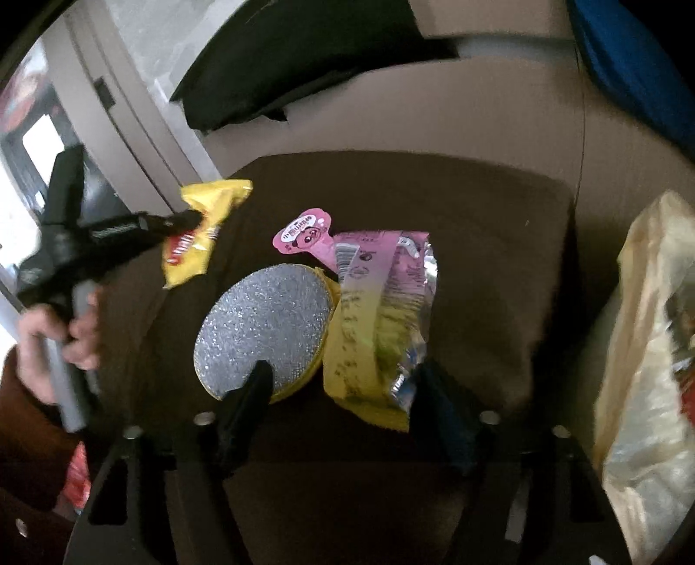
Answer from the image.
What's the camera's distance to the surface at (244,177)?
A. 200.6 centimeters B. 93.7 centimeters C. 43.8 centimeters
C
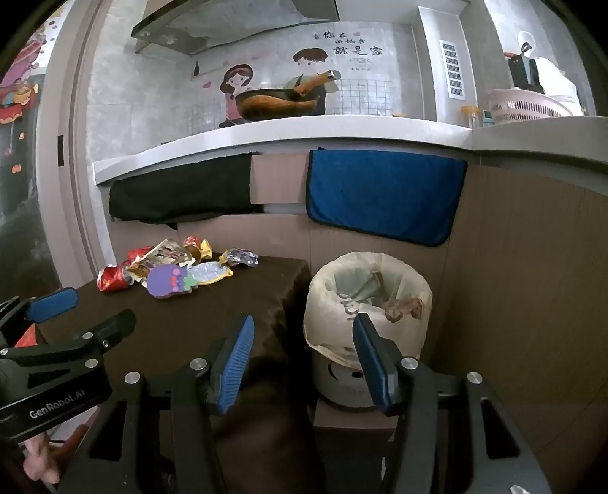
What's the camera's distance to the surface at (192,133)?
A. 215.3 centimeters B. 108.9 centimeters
B
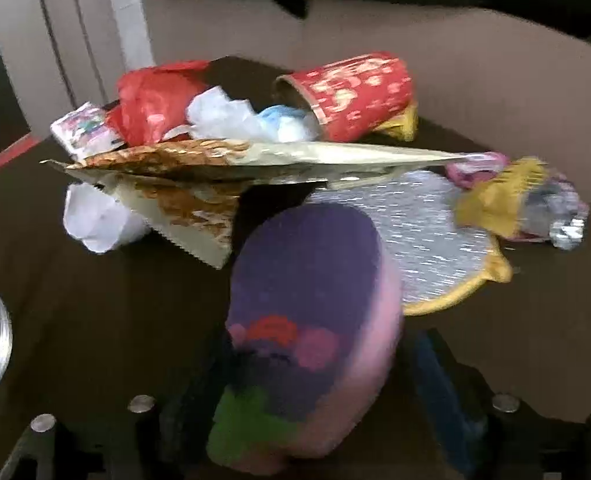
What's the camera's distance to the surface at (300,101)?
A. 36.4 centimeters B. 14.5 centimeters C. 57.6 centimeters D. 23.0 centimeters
D
